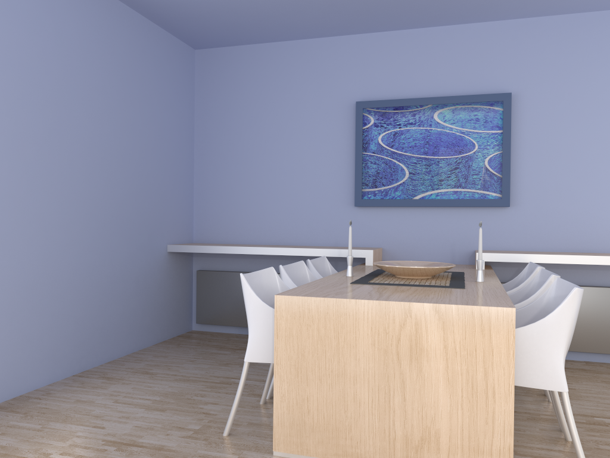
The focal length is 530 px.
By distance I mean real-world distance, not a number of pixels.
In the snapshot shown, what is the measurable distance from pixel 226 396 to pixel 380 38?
3.19m

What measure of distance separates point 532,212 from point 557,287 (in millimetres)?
1808

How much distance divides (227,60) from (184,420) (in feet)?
11.2

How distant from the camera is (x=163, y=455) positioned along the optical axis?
235 centimetres

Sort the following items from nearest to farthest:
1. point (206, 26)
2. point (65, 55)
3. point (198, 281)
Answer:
point (65, 55) < point (206, 26) < point (198, 281)

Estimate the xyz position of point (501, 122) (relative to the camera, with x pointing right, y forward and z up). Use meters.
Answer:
(1.56, 4.20, 0.85)

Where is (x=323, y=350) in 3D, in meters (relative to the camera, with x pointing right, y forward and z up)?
(0.08, 2.29, -0.53)

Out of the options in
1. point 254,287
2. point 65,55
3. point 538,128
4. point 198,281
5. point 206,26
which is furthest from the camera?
point 198,281

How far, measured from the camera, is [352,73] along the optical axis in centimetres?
463

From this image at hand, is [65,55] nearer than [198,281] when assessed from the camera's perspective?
Yes

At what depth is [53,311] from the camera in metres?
3.38

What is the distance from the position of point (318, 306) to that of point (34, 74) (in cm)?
231

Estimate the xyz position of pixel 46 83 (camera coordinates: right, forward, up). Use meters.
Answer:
(-1.61, 3.30, 0.91)

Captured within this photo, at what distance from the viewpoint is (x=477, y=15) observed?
4163 mm

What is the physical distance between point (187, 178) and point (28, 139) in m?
1.89

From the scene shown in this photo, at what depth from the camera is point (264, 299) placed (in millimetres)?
2902

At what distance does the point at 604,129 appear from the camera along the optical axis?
4049mm

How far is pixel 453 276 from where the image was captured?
3287 millimetres

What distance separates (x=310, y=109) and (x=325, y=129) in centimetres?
24

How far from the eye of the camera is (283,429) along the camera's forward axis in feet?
7.70

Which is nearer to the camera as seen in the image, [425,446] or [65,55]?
[425,446]

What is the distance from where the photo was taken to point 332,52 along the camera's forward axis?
4677mm

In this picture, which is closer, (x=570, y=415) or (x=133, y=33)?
(x=570, y=415)
